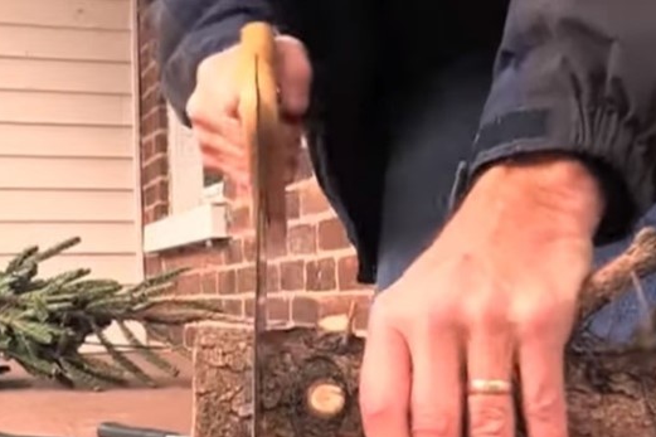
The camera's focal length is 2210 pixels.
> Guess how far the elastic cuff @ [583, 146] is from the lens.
5.0 feet
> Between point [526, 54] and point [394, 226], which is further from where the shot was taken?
point [394, 226]
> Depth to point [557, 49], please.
5.0 feet
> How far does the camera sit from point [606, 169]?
5.0 feet
